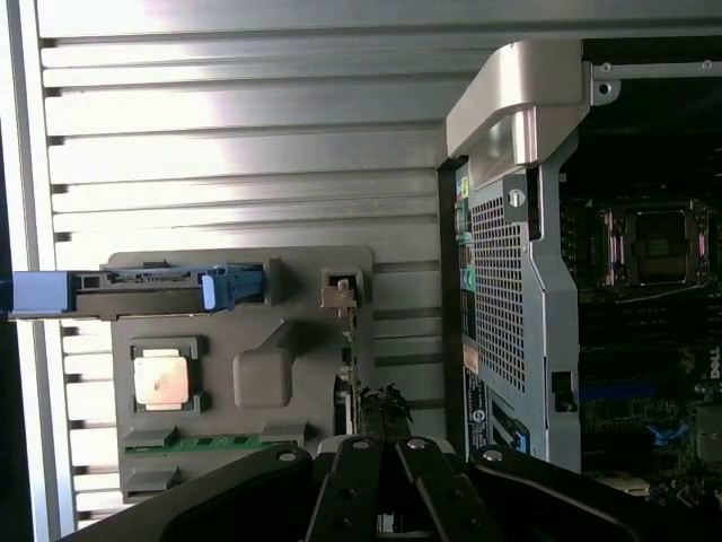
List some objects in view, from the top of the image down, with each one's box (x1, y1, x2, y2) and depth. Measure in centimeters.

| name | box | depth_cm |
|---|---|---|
| gray parts tray | [108, 246, 373, 501] | 35.8 |
| cpu processor | [133, 350, 190, 411] | 35.3 |
| green ram module | [124, 435, 279, 455] | 35.6 |

